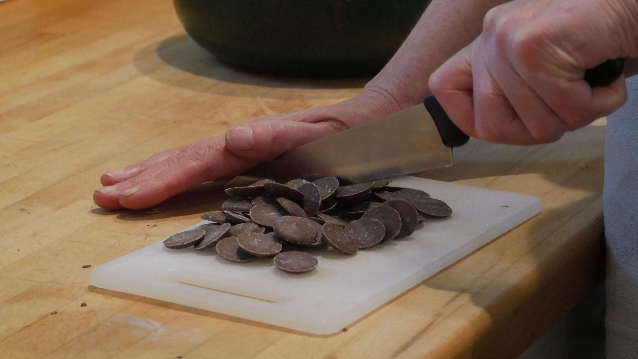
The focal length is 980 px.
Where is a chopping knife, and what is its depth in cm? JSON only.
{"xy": [387, 145], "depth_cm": 63.7}
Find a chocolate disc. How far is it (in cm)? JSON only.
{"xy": [295, 262], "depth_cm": 54.9}
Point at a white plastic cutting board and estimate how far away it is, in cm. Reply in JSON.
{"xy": [333, 272], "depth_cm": 55.2}
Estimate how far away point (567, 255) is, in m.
0.580
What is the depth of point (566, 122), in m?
0.507
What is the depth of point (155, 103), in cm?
84.8
